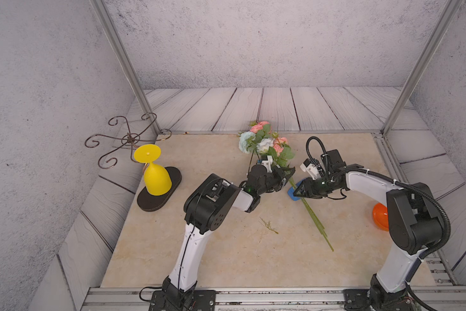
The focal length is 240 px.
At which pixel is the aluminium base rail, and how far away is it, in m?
(283, 304), 0.759 m
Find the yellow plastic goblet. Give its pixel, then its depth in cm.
(158, 183), 76.8 cm
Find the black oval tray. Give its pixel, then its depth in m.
(146, 202), 0.960 m
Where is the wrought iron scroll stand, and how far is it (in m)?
(129, 138), 0.769 m
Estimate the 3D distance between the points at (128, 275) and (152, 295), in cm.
12.2
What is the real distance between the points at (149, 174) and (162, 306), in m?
0.408
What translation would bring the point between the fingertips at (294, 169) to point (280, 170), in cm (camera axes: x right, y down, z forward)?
-6.1, -0.1, -4.2
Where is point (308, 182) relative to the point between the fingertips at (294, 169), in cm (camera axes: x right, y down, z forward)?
2.8, 3.5, -13.0
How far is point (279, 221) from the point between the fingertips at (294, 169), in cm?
21.1
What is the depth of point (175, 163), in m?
1.114
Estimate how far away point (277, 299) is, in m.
0.762
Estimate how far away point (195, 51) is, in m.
0.956
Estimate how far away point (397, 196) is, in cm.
50.9
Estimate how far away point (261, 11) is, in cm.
85.1
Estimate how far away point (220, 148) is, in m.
1.182
